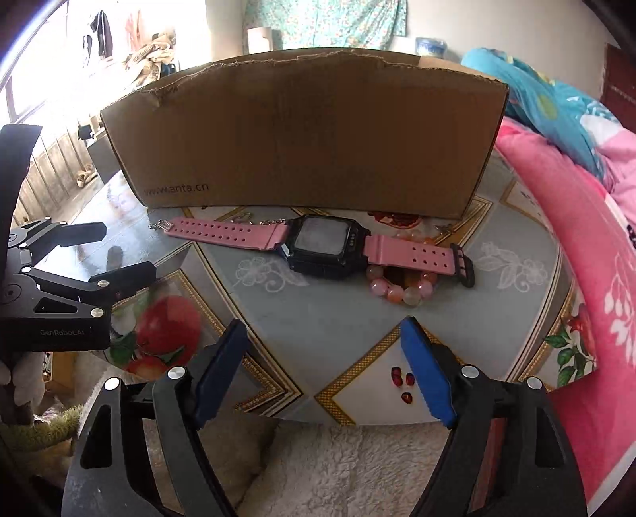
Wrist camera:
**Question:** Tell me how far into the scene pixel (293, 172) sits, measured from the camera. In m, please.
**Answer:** Around 0.140 meters.

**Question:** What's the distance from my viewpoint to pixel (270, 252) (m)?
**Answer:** Around 0.148 meters.

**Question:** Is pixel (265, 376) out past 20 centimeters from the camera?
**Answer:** No.

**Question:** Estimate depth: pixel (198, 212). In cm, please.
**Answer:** Around 17.5 centimeters.

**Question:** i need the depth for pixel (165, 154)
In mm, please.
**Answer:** Around 130 millimeters.

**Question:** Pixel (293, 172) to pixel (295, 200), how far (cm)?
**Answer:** Around 2.3 centimeters.

